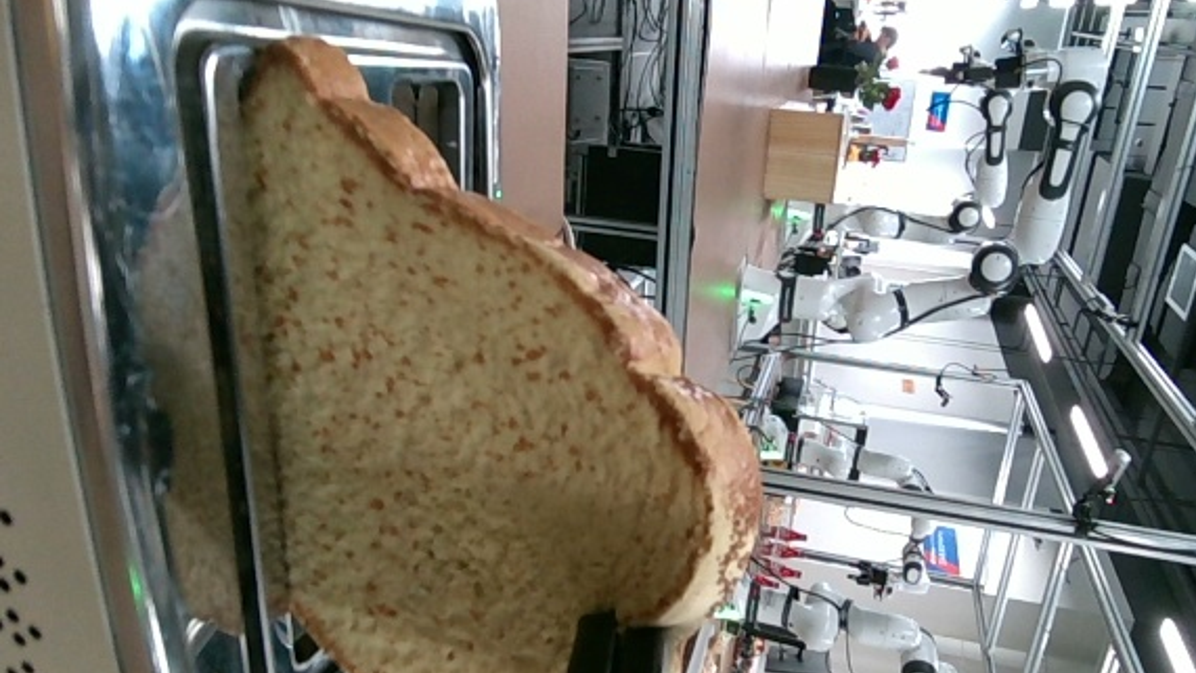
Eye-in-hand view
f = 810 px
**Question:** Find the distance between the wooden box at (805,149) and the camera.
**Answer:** 233.1 centimetres

